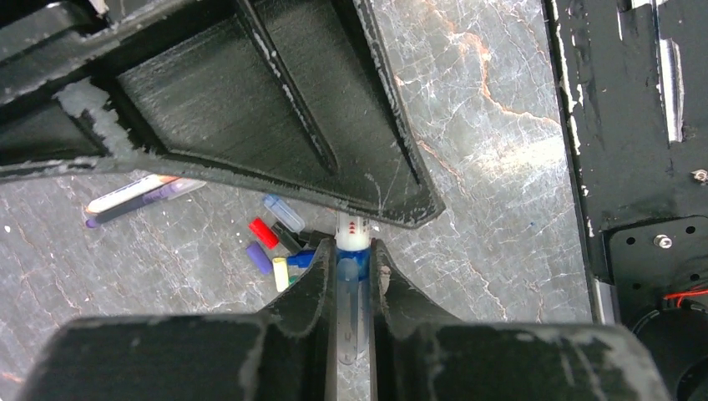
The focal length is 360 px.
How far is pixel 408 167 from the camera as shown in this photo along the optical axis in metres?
0.104

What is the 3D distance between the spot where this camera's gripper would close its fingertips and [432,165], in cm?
16.6

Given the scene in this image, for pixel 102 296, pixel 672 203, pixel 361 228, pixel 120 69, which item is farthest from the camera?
pixel 102 296

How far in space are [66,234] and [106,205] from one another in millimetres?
72

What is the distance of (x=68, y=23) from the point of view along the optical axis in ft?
0.205

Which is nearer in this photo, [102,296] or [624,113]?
[624,113]

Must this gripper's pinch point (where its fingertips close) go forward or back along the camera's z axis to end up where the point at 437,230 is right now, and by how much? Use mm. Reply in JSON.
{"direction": "forward", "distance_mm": 160}

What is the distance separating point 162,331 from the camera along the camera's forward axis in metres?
0.034

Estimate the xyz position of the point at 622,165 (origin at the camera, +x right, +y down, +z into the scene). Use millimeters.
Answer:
(199, -27, 270)

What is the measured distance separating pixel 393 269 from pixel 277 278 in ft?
0.824

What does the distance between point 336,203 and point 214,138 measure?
3.6 cm

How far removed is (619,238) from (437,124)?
16.9 centimetres

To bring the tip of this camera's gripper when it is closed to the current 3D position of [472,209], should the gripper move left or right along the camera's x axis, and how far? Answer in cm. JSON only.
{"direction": "right", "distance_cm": 9.5}

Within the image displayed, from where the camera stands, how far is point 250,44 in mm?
83

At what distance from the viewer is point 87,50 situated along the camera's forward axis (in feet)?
0.214

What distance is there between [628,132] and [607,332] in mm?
296

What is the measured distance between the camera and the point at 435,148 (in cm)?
29.1

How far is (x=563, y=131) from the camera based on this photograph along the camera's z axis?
0.272m

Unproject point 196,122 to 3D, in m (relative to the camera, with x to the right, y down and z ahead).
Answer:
(-0.039, -0.019, 0.085)

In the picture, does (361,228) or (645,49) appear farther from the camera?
(645,49)

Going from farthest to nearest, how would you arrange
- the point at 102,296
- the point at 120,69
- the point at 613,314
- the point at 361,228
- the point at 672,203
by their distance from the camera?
the point at 102,296
the point at 613,314
the point at 672,203
the point at 361,228
the point at 120,69

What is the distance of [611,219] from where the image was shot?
0.927 ft

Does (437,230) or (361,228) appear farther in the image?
(437,230)

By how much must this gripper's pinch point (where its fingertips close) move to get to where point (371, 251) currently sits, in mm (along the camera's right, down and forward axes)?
(6, -1, -25)

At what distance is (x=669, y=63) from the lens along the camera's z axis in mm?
246

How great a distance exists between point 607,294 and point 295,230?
27.2 cm

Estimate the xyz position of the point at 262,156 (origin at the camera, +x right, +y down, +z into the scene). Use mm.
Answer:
(-25, -11, 92)
